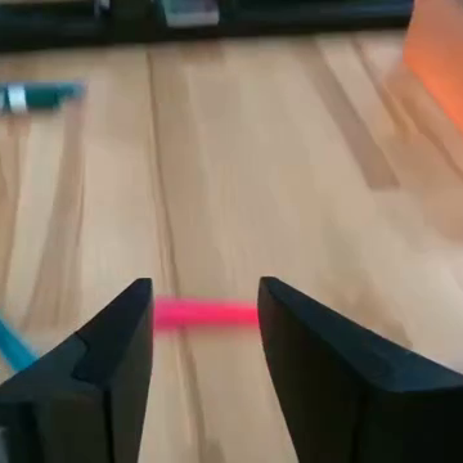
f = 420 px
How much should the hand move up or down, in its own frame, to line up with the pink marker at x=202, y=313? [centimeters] 6.7 cm down
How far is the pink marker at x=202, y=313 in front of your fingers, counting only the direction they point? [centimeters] about 10.0 cm
